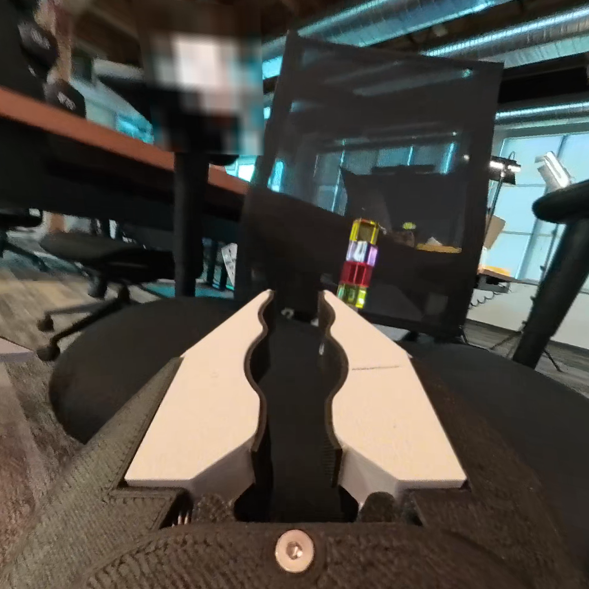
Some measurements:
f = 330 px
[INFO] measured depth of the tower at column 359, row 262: 376 millimeters.
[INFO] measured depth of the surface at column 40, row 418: 882 millimeters.
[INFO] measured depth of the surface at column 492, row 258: 5003 millimeters.
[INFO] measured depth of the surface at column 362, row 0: 3356 millimeters.
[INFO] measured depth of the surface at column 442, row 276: 640 millimeters.
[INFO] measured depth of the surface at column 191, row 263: 520 millimeters.
